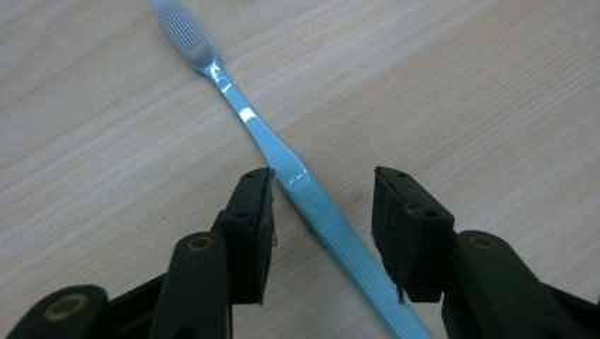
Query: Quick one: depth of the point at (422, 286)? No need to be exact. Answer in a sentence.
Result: The camera is 7 centimeters from the point at (422, 286).
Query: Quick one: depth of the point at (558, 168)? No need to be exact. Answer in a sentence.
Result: The camera is 14 centimeters from the point at (558, 168).
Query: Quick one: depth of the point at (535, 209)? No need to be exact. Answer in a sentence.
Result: The camera is 13 centimeters from the point at (535, 209).
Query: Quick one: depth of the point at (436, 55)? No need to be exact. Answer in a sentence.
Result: The camera is 13 centimeters from the point at (436, 55).
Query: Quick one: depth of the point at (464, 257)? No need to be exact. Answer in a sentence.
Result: The camera is 6 centimeters from the point at (464, 257).
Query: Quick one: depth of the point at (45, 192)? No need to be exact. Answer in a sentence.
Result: The camera is 11 centimeters from the point at (45, 192).
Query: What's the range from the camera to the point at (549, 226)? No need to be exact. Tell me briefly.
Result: Somewhere near 14 centimeters.
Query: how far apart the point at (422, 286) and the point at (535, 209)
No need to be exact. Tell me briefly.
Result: Approximately 10 centimeters.
